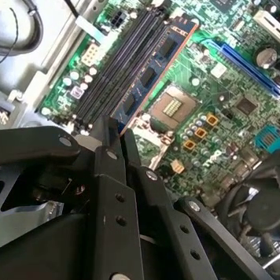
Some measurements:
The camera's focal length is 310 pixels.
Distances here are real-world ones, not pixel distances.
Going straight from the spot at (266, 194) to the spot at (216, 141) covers 8.1 cm.
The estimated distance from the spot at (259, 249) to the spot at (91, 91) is 21.4 cm.
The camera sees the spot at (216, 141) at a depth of 36.3 cm.
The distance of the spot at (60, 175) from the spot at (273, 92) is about 29.9 cm.
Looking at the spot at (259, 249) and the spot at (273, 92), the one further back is the spot at (273, 92).
